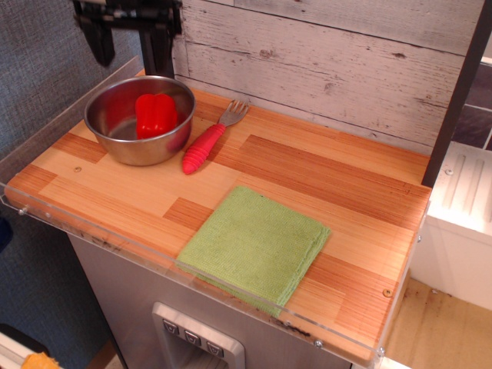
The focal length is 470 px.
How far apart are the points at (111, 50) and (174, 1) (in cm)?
9.1
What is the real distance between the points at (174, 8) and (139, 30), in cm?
4.4
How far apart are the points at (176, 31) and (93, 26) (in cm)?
7.5
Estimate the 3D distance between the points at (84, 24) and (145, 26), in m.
0.055
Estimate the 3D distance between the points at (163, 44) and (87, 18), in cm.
7.1
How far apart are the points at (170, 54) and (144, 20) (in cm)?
4.5
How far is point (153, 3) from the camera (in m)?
0.413
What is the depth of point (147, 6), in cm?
40.9
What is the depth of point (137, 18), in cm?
43.0
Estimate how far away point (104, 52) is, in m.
0.451
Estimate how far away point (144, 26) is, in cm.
42.9
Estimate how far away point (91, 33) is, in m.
0.430
